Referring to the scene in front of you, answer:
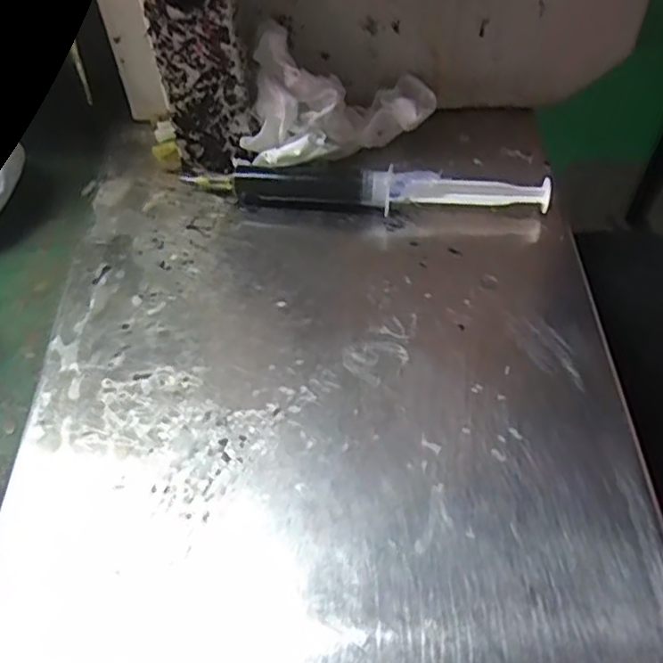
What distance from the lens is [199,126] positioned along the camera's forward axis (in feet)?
1.097

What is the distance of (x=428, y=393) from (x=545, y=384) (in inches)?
1.87

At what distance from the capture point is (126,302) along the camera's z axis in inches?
11.87

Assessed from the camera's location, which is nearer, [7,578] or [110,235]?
[7,578]

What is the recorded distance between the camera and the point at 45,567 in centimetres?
23.1

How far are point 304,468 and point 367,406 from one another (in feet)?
0.118

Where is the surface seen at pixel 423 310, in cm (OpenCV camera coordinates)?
(4.0, -0.9, 29.1)

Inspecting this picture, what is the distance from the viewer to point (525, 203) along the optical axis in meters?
0.319

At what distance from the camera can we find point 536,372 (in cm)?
27.2

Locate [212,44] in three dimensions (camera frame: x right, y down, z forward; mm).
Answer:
(-53, -128, 298)

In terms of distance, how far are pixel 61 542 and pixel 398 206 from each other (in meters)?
0.206

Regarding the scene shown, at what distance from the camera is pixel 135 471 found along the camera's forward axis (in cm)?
25.1

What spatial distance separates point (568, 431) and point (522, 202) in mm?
118

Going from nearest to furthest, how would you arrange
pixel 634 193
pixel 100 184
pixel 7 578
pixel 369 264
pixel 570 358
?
pixel 7 578 → pixel 570 358 → pixel 369 264 → pixel 100 184 → pixel 634 193

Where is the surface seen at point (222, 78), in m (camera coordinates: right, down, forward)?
(-0.051, -0.118, 0.313)

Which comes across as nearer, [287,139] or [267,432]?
[267,432]

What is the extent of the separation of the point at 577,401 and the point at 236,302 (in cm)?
14.9

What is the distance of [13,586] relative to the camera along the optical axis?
8.95 inches

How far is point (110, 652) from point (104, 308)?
0.145m

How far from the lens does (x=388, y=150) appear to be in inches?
14.03

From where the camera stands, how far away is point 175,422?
0.864ft

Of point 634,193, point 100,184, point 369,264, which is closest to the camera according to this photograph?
point 369,264

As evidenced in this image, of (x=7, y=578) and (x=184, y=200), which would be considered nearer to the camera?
(x=7, y=578)
